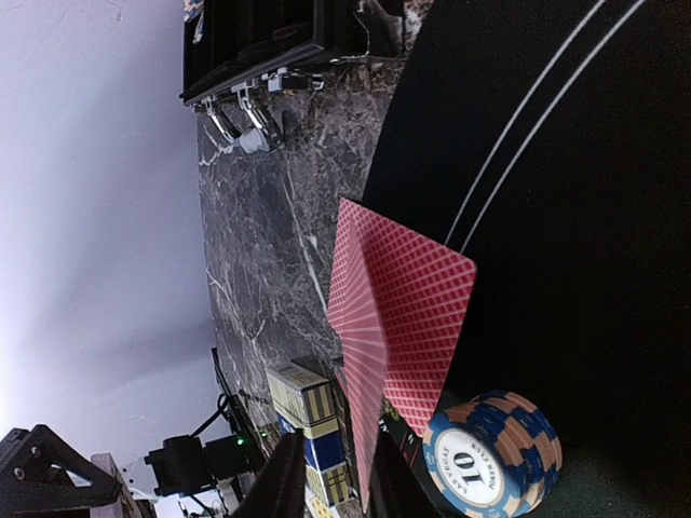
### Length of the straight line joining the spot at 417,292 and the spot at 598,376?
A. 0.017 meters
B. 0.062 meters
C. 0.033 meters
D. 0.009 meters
B

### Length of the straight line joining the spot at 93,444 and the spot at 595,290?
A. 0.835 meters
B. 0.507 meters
A

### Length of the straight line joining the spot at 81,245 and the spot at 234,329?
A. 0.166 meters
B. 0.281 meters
B

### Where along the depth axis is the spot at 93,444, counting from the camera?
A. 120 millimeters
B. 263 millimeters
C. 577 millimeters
C

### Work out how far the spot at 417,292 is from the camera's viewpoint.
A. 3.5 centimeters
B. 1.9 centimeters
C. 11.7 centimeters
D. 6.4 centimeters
C

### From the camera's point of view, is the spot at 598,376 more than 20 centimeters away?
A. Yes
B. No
B

